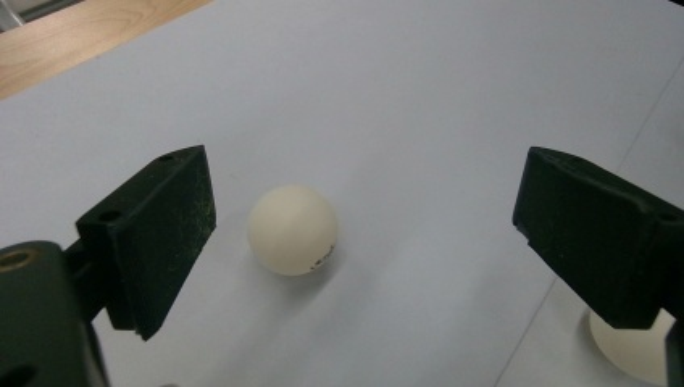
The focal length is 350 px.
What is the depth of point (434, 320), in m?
0.160
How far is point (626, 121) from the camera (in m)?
0.237
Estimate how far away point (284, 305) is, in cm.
15.8
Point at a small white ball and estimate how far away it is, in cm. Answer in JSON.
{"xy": [292, 220], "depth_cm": 14.1}
